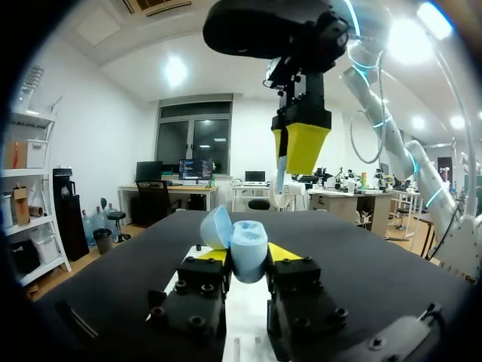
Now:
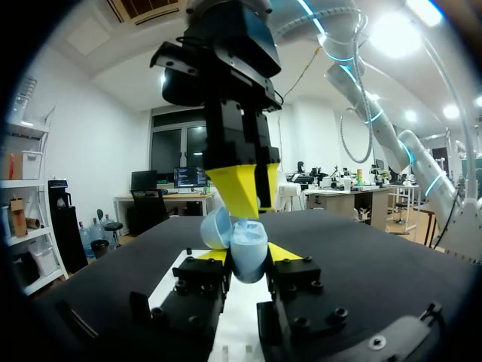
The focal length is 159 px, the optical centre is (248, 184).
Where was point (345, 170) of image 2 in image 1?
[350, 171]
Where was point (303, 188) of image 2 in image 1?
[307, 188]
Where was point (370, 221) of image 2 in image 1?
[371, 225]
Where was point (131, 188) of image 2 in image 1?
[136, 178]
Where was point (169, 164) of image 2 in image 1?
[174, 155]
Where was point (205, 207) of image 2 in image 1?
[209, 201]
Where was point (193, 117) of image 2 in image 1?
[201, 110]
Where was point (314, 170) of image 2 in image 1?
[319, 170]
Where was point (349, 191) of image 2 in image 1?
[352, 193]
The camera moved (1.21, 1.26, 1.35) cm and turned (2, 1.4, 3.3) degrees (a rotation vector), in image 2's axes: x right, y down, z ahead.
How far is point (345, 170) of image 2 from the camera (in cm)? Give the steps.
Match in image 1: (350, 171)
Lens distortion: too large to triangulate
Depth by eye ~ 204.5 cm
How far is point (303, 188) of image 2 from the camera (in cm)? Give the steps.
Match in image 1: (307, 188)
Lens distortion: small
With the camera's turn undone = (307, 188) rotated by (-2, -1.4, -3.3) degrees = (303, 190)
Shift in y = 190 - 188 = 2 px, too small to triangulate
Depth by eye ~ 171.2 cm
